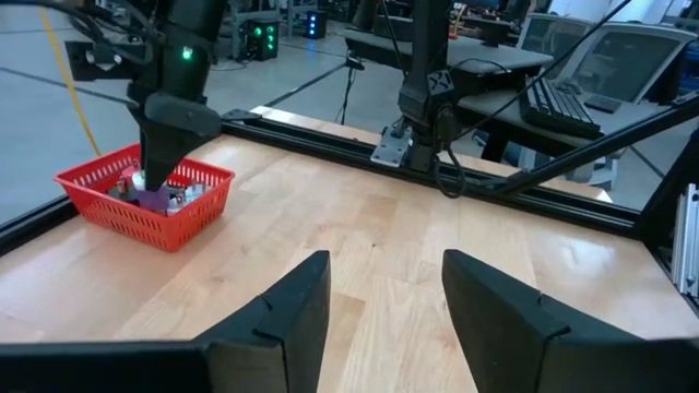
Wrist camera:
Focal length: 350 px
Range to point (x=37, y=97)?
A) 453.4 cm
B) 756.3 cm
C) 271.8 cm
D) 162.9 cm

C)

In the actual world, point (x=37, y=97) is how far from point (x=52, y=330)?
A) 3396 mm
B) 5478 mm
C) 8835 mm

A)

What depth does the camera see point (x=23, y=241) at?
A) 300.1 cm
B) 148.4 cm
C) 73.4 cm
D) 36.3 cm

D)

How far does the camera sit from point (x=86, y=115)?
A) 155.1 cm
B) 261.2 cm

B)

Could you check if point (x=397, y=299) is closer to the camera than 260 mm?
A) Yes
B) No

B)

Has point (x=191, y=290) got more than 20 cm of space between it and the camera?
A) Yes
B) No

A)

